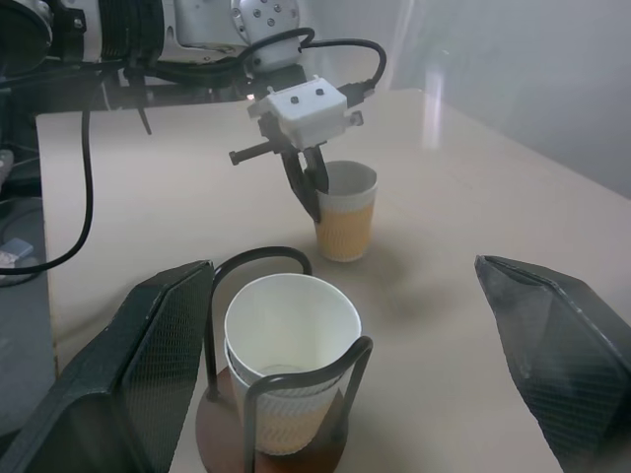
[request] Can the camera see the lone cup right now? Return a boolean.
[reply] true
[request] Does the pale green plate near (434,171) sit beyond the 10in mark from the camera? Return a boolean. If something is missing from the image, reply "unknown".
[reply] unknown
[request] What's the depth of the spot at pixel (279,32) in this frame, in inches?
[reply] 11.7
